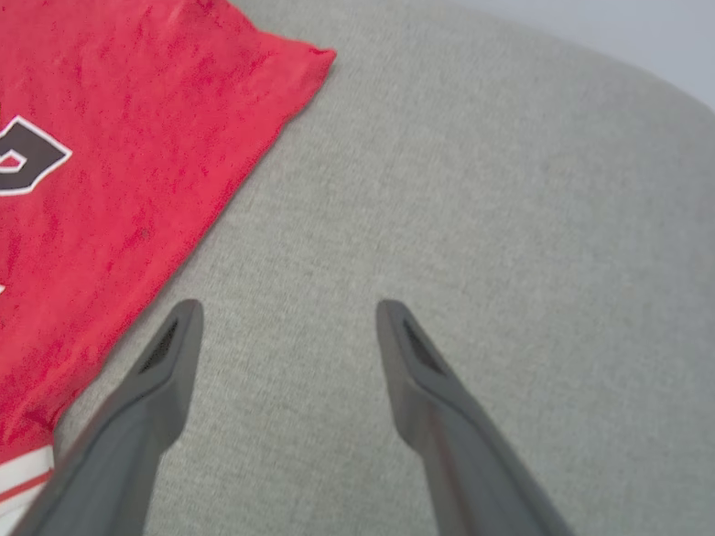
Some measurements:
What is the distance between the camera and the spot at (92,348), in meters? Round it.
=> 0.20 meters, roughly.
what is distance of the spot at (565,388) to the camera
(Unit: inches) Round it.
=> The depth is 10 inches.
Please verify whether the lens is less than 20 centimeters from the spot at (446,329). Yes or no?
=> no
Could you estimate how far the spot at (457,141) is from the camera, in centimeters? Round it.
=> Roughly 31 centimeters from the viewpoint.
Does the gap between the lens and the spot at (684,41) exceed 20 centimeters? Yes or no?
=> yes
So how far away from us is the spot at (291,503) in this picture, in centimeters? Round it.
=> It's roughly 21 centimeters from the lens.
